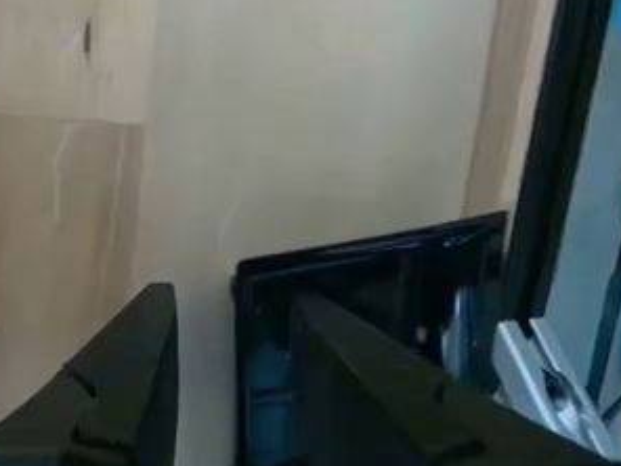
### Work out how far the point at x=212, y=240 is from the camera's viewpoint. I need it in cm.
11.6 cm

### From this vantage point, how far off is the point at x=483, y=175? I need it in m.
0.156 m

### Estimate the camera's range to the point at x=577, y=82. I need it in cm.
17.0 cm

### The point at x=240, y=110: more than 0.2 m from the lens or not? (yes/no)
No

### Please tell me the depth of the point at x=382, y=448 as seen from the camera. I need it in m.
0.074 m

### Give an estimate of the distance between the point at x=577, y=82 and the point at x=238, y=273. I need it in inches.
3.9 in

